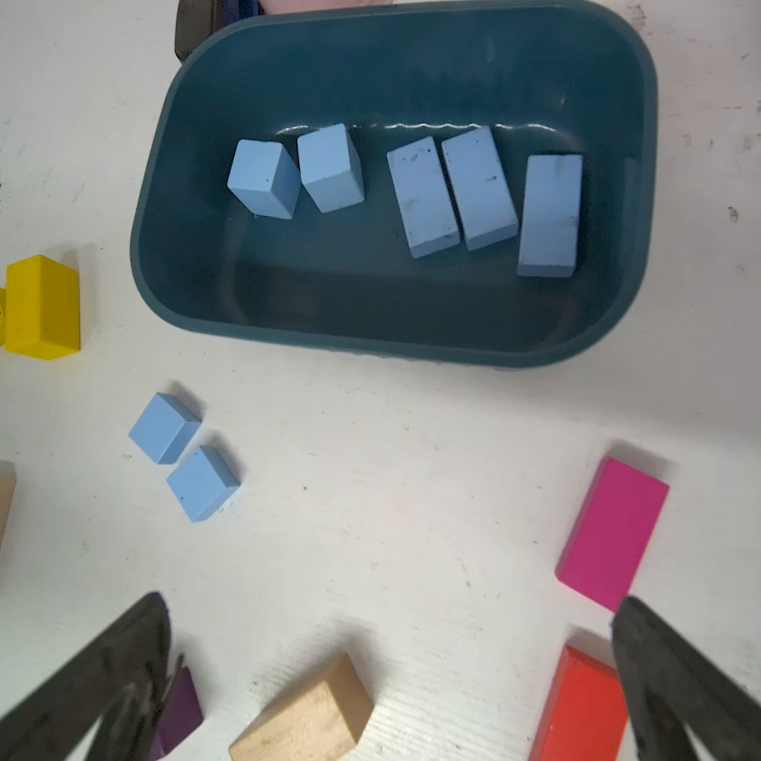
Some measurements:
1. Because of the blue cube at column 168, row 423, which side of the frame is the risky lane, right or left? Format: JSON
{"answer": "left"}
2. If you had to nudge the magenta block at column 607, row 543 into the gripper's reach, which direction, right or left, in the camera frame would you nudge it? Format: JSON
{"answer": "left"}
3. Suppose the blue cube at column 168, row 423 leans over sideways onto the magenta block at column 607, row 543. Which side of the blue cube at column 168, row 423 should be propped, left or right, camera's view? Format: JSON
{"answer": "right"}
